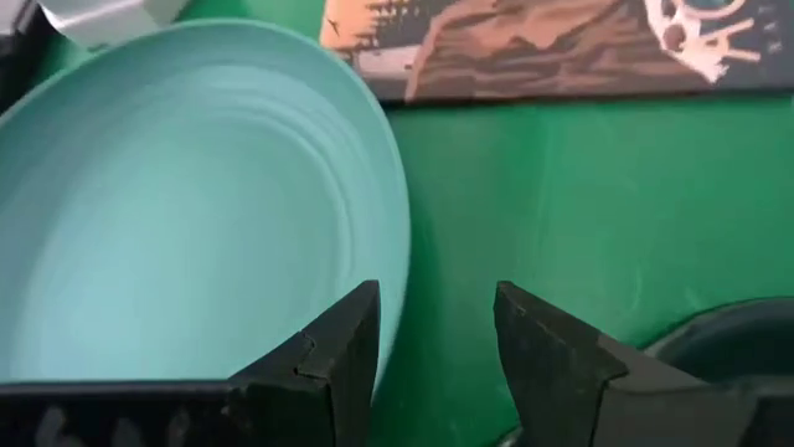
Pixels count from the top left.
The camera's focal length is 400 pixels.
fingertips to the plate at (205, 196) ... 15 centimetres.
